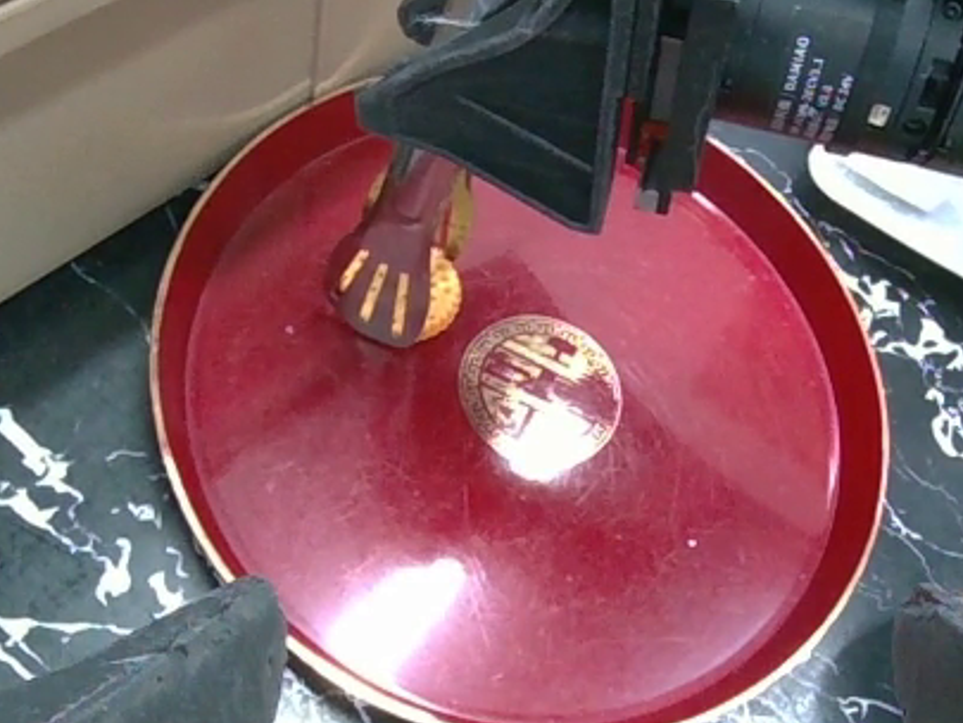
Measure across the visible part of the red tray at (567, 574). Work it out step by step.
Physical size ≈ 29.7 cm
Edges: (153, 383), (883, 483)
Size in the image = √((883 − 153)² + (483 − 383)²) = 737 px
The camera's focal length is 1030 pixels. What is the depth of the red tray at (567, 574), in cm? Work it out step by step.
Distance = focal length × physical size / size in the image = 1030 × 29.7 / 737 = 41.5 cm
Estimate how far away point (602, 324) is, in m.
0.456
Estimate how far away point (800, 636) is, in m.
0.410
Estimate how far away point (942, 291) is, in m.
0.529
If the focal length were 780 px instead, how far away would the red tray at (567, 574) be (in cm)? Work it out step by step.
Distance = focal length × physical size / size in the image = 780 × 29.7 / 737 = 31.4 cm
